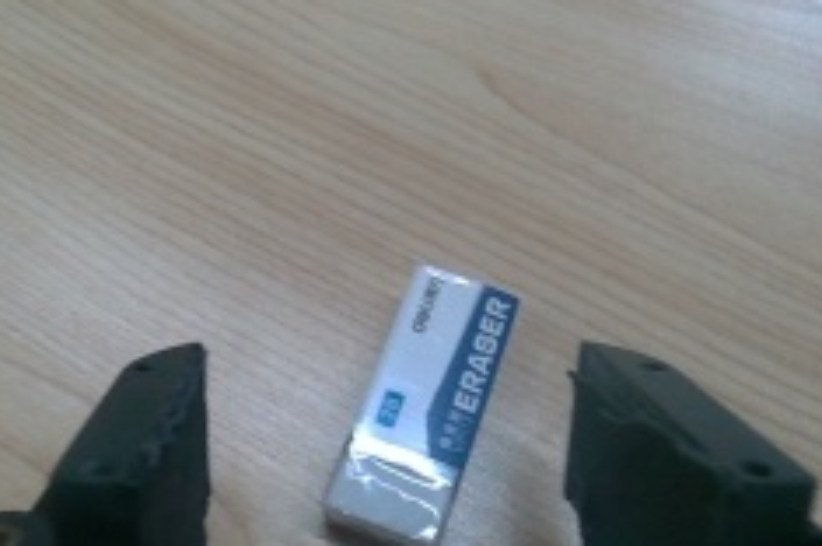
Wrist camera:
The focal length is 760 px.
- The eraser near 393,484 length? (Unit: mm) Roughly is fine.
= 43
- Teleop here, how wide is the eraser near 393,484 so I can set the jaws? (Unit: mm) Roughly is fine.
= 17
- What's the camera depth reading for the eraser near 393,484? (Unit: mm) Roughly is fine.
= 110
